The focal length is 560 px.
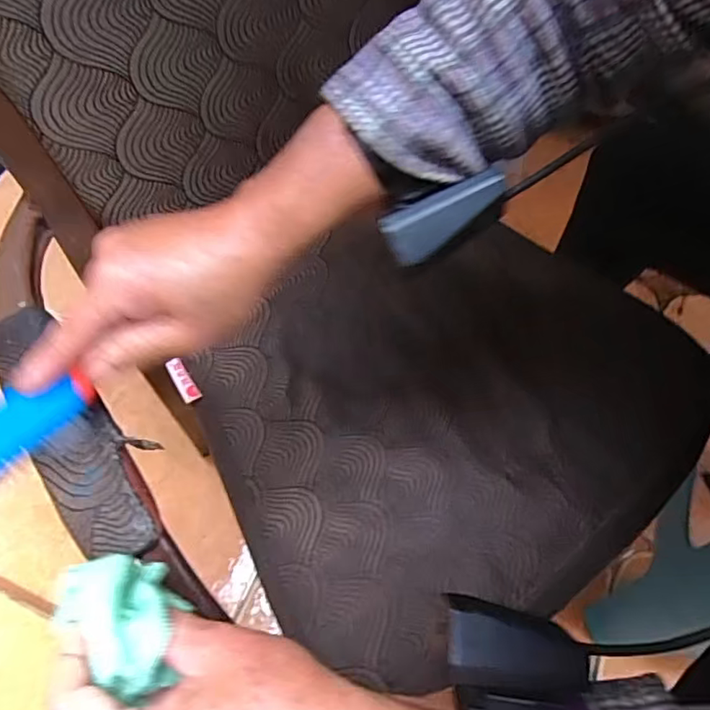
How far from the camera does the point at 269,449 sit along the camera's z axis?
0.511 metres

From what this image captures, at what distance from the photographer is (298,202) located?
0.284 metres

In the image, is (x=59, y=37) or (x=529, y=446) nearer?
(x=59, y=37)

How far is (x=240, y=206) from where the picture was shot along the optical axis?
292 millimetres

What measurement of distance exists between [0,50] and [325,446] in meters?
0.378

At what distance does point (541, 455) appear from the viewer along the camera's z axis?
49.9 centimetres

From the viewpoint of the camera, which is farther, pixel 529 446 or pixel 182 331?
pixel 529 446

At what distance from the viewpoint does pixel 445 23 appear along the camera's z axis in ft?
0.859

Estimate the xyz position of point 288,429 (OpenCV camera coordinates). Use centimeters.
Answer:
(-6.1, 6.8, 51.7)

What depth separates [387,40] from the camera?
0.274 metres

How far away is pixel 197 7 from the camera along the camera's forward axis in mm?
391

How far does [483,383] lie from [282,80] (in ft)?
1.056

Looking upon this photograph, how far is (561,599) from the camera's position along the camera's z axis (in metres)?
0.451

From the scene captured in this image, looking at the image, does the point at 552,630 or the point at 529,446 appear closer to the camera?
the point at 552,630

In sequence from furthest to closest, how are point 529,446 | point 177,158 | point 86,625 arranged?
point 529,446 → point 177,158 → point 86,625

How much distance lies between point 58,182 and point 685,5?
404mm

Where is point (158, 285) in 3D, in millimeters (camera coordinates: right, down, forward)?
(-98, -35, 276)

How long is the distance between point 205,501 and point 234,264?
706mm

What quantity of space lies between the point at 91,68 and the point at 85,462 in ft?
0.881

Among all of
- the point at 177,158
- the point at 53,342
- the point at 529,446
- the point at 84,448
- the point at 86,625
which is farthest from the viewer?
the point at 529,446

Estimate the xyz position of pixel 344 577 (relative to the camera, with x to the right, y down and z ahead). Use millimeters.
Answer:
(-9, 178, 459)

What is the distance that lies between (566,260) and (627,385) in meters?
0.134

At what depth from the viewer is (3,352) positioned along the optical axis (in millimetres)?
356
